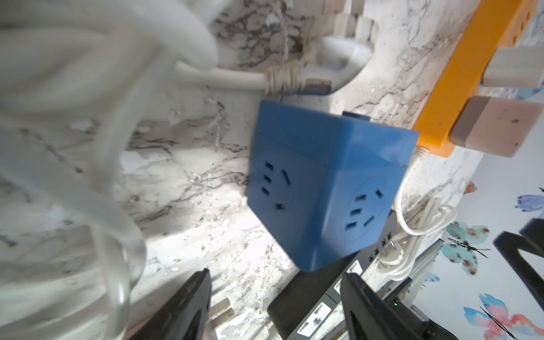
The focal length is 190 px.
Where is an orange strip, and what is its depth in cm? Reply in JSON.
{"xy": [471, 73], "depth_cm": 18.5}
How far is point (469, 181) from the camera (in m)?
0.519
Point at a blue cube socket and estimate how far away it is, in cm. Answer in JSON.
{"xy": [324, 182], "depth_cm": 7.1}
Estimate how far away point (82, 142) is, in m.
0.073
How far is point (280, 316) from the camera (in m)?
0.177
